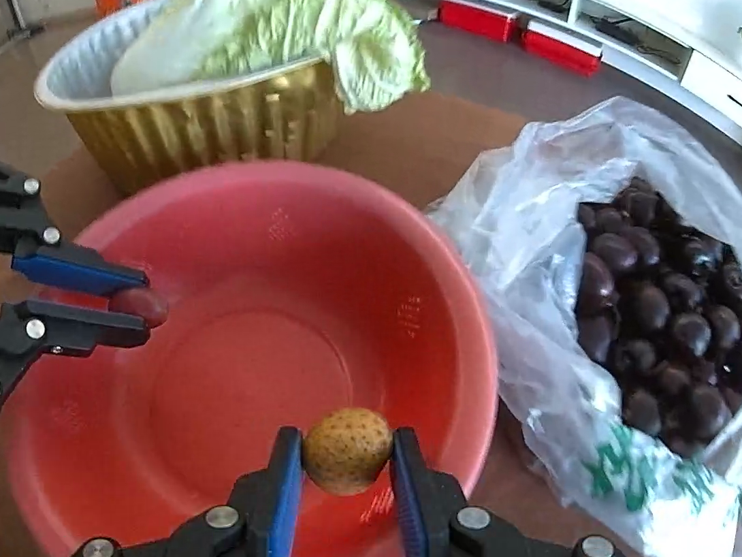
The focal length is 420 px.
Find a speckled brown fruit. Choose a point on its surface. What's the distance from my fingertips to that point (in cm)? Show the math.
Where the fingertips would meet: at (348, 449), depth ≈ 12.9 cm
Speckled brown fruit: at (349, 451), depth ≈ 11.3 cm
Forward = object depth − fingertip depth = 11.3 − 12.9 = -1.6 cm
Right of the fingertips ≈ 0.0 cm
Down from the fingertips ≈ -0.4 cm
Straight-line distance = √(forward² + right² + down²) = √((-1.6)² + 0.0² + (-0.4)²) = 1.6 cm
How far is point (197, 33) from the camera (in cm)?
16.7
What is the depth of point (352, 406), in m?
0.185
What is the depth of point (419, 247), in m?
0.162
